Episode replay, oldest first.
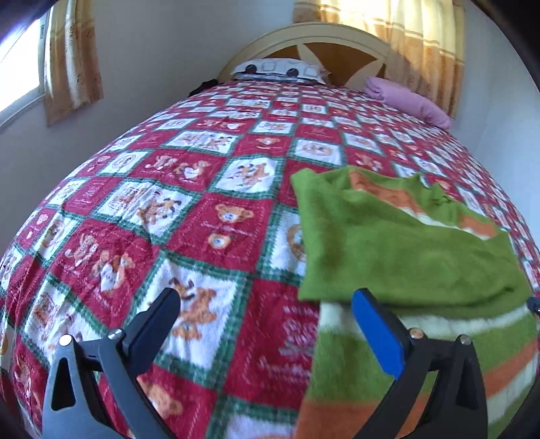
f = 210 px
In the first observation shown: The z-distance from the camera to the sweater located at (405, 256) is 6.3 inches.
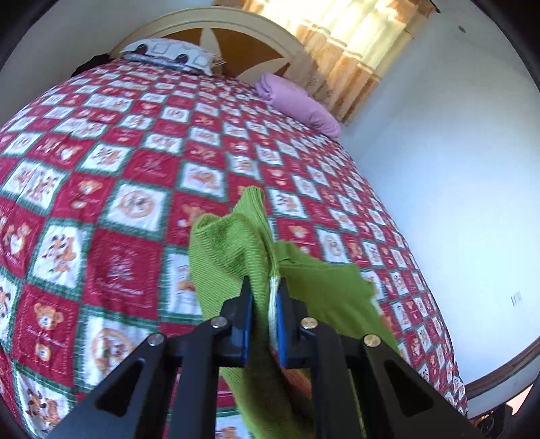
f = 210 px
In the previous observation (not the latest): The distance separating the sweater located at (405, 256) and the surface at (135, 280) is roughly 9.8 inches.
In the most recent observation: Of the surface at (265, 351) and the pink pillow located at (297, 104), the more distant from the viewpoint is the pink pillow located at (297, 104).
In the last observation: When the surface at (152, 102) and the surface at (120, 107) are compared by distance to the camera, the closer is the surface at (120, 107).
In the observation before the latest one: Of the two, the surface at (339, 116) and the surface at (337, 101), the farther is the surface at (337, 101).
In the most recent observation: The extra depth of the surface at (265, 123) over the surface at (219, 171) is 13.7 inches.
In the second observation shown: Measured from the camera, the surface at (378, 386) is 1.7 inches away.
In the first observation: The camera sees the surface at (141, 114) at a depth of 46.8 inches.
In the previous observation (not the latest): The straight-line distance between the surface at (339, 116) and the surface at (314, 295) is 23.0 inches.
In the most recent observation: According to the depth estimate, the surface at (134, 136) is 13.0 inches from the camera.
